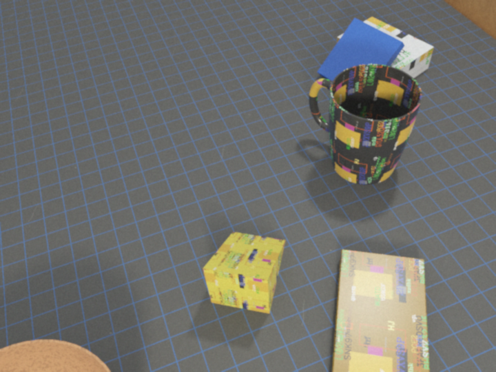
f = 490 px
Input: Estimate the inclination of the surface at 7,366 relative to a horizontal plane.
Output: 80 degrees.
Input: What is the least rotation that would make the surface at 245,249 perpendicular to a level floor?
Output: 53 degrees.
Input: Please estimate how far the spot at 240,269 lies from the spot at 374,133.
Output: 19.1 cm.
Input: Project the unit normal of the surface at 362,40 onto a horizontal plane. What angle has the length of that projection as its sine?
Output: 38 degrees.
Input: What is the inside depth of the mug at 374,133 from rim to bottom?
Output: 10.3 cm.
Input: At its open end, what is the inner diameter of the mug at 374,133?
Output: 8.8 cm.
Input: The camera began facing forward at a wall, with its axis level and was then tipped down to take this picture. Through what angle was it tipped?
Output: 50 degrees.
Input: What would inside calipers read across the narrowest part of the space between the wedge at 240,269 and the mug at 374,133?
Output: 10.8 cm.
